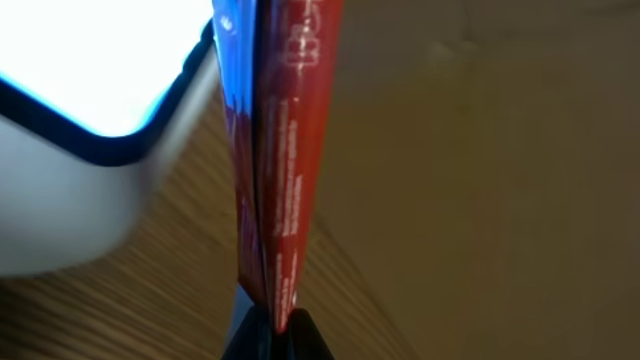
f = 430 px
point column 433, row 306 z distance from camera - 38.9 cm
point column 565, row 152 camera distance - 21.9 cm
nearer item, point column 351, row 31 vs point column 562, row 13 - Point column 562, row 13
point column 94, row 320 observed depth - 14.2 cm
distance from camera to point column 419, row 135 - 23.2 cm
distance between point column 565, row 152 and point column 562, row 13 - 7.7 cm
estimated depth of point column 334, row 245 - 31.0 cm
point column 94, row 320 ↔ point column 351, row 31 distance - 15.5 cm
